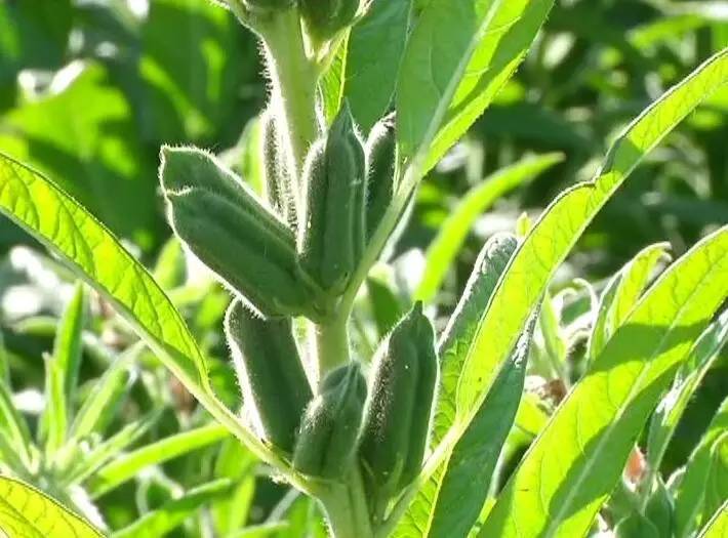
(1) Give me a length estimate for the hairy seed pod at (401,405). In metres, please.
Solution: I'd put the hairy seed pod at (401,405) at 0.03 m.
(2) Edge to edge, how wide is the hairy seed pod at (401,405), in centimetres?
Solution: Close to 1 cm.
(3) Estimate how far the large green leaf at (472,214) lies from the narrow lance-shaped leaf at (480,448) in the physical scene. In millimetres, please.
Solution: I get 193 mm.
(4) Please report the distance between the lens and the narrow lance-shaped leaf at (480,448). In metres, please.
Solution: 0.38 m, roughly.
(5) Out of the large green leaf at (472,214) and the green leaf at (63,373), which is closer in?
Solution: That would be the green leaf.
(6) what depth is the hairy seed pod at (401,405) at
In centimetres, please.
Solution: Roughly 35 cm.
